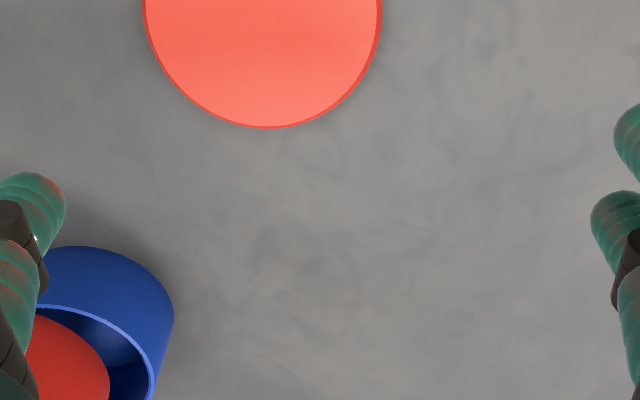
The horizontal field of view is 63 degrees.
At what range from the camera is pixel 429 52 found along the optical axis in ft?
0.83

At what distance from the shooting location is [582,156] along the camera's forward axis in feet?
0.93

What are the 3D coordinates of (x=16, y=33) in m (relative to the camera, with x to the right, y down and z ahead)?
(-0.141, -0.077, 0.245)

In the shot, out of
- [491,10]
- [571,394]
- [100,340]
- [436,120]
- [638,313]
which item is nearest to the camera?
[638,313]

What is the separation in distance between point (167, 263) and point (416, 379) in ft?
0.62

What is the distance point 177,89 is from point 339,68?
0.08m

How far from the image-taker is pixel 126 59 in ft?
0.83

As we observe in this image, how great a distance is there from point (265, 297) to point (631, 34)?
0.24m

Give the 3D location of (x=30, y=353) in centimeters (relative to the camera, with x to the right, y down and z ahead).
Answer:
(-13.7, 7.3, 24.9)

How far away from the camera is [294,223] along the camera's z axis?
0.30 meters

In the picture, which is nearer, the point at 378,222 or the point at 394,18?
the point at 394,18

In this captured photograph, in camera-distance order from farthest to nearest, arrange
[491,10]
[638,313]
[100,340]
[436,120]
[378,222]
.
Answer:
[100,340] → [378,222] → [436,120] → [491,10] → [638,313]

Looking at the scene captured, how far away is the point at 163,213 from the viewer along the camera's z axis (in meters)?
0.30

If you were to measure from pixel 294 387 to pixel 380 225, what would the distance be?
0.478ft

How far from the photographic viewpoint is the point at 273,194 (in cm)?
29.1

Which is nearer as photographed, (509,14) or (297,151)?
(509,14)

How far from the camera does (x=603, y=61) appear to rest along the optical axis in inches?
10.12

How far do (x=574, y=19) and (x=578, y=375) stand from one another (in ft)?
0.82

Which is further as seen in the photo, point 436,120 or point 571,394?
point 571,394

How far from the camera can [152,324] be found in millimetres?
298

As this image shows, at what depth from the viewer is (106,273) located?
29.3 centimetres

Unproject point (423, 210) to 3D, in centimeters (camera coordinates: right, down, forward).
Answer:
(5.9, 0.6, 29.8)

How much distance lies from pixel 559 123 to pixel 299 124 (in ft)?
0.44
